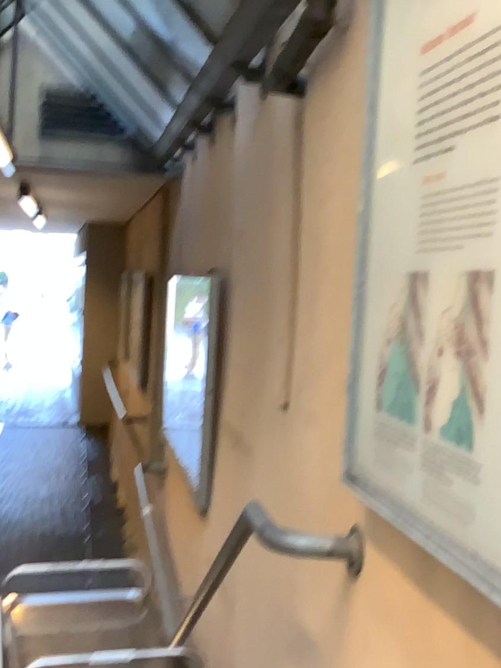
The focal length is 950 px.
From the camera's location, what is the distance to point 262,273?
2.78m

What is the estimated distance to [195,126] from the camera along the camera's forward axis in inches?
165

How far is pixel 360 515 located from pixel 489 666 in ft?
1.89

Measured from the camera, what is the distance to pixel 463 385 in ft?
3.82

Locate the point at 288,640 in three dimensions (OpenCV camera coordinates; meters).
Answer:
(0.09, 0.69, 2.14)

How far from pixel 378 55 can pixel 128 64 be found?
2.45 m

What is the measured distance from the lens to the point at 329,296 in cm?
199

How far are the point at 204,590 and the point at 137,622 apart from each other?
1.10 metres

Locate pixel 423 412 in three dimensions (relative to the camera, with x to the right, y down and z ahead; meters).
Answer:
(0.23, 0.11, 1.28)

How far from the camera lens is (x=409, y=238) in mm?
1374

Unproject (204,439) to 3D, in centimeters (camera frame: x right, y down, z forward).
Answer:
(-17, 39, 355)

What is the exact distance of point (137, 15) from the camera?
321cm

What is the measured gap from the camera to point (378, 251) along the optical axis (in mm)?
1497

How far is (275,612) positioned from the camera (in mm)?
2287

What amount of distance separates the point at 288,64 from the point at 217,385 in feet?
4.75

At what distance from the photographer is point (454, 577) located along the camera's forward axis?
122cm
